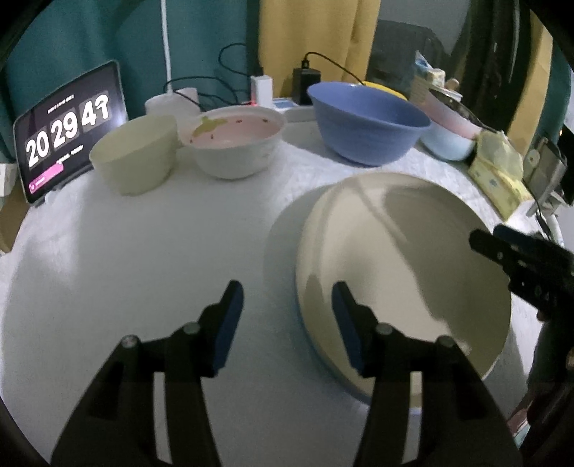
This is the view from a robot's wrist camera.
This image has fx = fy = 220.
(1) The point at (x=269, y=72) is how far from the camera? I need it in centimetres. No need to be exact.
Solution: 32
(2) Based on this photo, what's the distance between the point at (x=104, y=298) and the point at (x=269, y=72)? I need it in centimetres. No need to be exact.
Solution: 41
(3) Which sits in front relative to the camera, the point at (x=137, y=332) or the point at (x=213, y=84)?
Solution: point at (x=137, y=332)
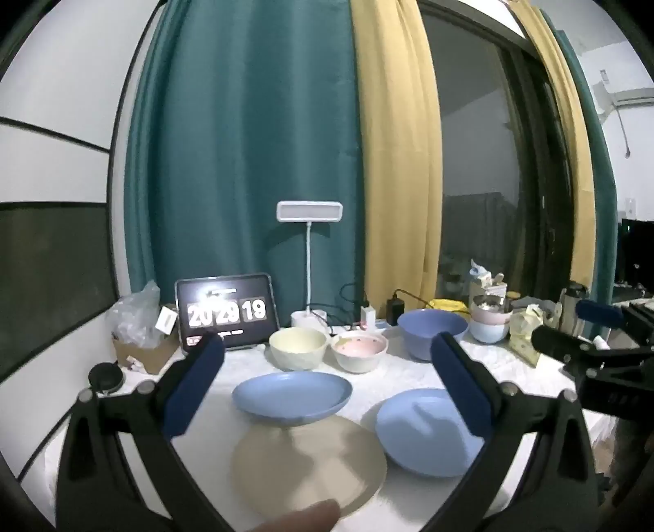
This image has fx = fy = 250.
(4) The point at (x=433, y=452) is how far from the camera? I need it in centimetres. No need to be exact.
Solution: 25
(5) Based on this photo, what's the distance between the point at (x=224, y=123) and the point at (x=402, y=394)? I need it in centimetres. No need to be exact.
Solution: 73
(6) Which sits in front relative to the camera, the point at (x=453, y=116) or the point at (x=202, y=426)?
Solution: point at (x=202, y=426)
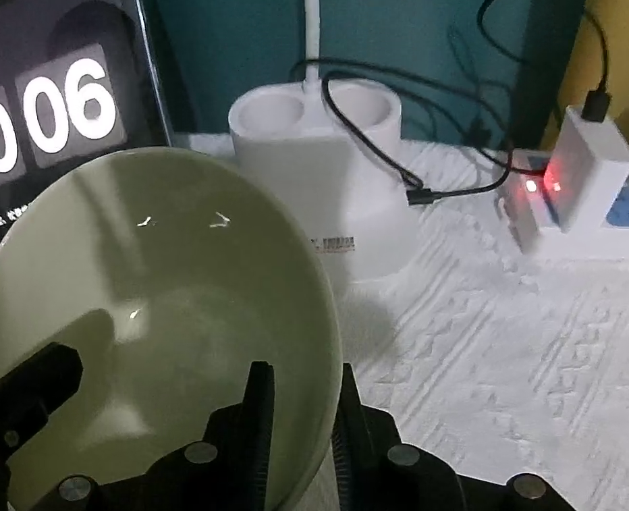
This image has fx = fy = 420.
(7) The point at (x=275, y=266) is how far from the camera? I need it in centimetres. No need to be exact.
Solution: 12
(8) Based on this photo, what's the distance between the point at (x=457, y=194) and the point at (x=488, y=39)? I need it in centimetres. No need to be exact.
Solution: 10
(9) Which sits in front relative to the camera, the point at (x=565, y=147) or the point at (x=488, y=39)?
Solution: point at (x=565, y=147)
